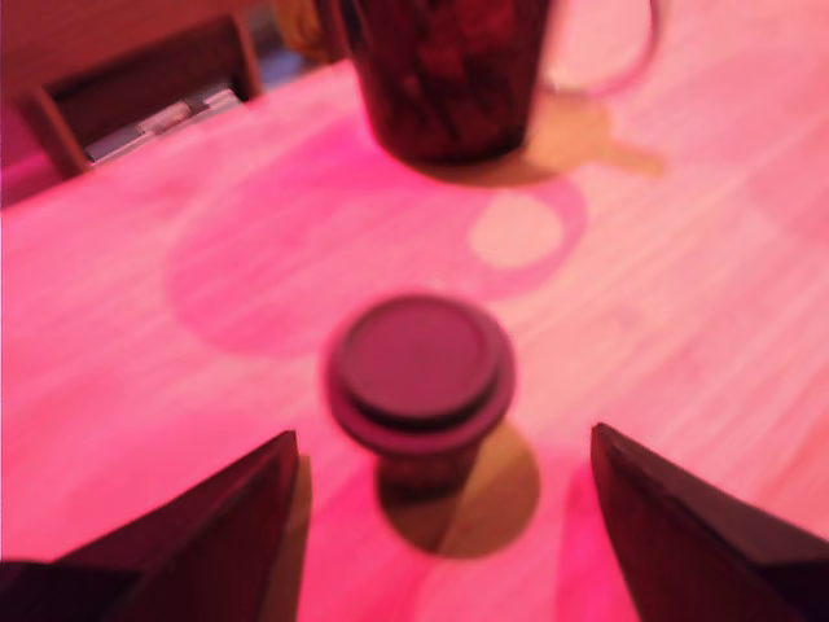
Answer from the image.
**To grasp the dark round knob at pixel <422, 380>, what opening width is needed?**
32 mm.

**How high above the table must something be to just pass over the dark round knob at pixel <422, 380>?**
44 mm.

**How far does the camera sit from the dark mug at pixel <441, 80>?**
179 mm.

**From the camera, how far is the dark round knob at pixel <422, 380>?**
99 mm.

